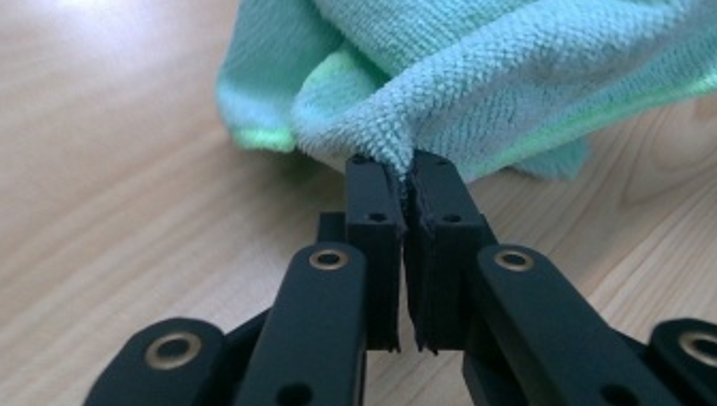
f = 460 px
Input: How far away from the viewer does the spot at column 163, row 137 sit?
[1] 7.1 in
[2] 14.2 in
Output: [1]
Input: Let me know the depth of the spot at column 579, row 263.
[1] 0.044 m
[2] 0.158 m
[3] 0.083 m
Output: [2]
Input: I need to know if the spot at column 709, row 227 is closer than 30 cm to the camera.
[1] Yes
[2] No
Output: [1]
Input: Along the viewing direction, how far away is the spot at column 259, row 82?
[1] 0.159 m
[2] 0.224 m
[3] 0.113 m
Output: [1]
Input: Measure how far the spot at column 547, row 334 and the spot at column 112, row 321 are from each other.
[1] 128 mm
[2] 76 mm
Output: [1]
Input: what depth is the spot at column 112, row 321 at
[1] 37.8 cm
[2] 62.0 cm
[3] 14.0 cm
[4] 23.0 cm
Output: [3]
